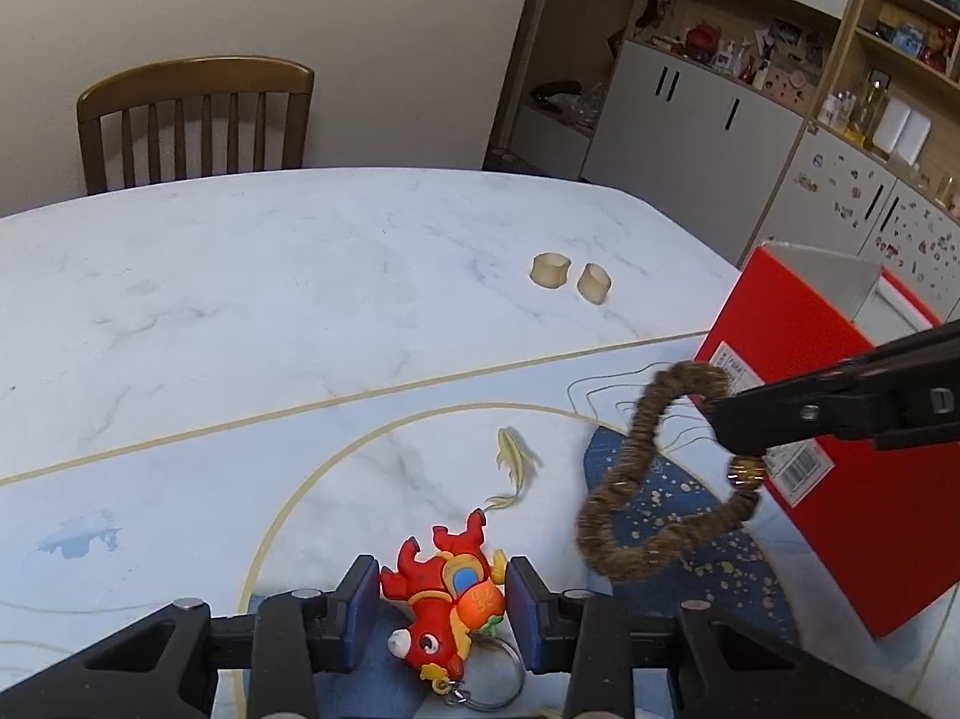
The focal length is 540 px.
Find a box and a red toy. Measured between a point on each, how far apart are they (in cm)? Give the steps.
Box: at (896, 524), depth ~ 19.7 cm
Red toy: at (453, 595), depth ~ 15.2 cm
Difference in the image plane ~ 22.7 cm
Depth difference = 19.7 - 15.2 = 4.5 cm
Distance = sqrt(difference in the image plane**2 + depth difference**2) = sqrt(22.7**2 + 4.5**2) = 23.1 cm
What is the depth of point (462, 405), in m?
0.269
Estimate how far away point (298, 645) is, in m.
0.083
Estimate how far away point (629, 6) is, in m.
1.993
